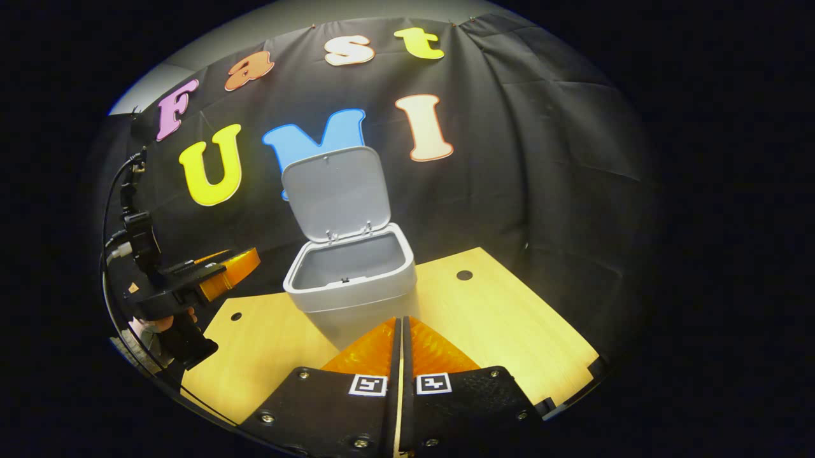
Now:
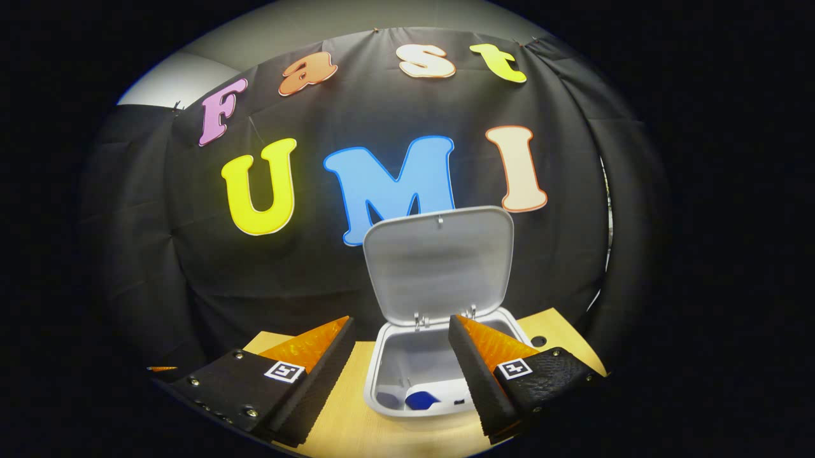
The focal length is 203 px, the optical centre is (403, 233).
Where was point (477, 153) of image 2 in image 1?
[387, 118]
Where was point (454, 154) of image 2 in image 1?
[365, 121]
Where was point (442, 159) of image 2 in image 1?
[356, 126]
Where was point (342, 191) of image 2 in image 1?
[278, 160]
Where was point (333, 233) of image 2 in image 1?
[273, 194]
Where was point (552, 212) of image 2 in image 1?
[462, 161]
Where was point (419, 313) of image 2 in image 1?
[329, 230]
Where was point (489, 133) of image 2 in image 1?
[398, 102]
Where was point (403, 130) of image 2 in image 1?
[325, 107]
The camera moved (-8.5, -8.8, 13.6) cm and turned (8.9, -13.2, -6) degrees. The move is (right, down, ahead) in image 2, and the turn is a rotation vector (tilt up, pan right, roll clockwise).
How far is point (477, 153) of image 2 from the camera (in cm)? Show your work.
In image 1: (387, 118)
Lens distortion: too large to triangulate
Depth ≈ 49.7 cm
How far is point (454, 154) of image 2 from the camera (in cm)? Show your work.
In image 1: (365, 121)
Lens distortion: too large to triangulate
Depth ≈ 49.7 cm
